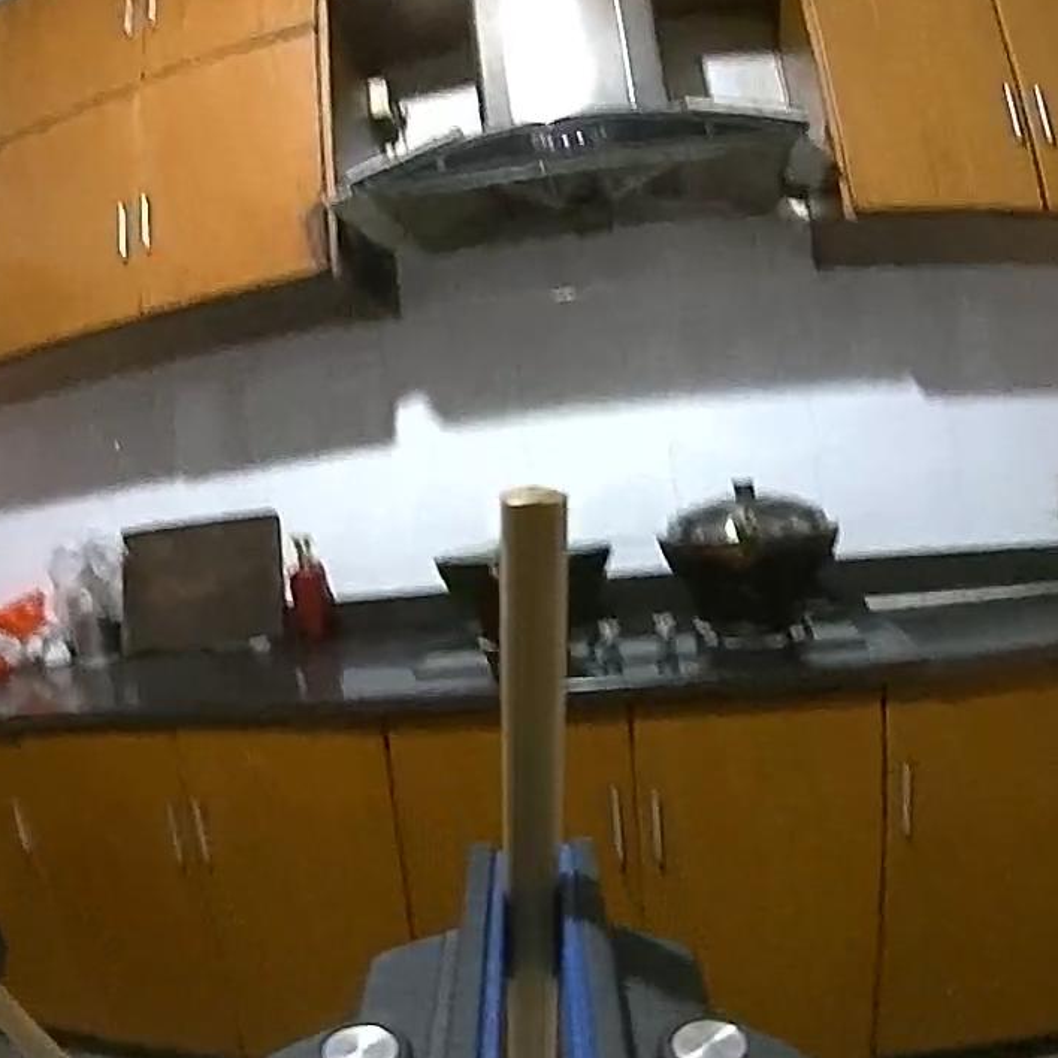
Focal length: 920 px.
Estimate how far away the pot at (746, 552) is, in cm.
161.1
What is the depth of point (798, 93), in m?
1.57
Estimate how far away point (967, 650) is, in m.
1.29
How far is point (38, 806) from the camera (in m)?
1.59
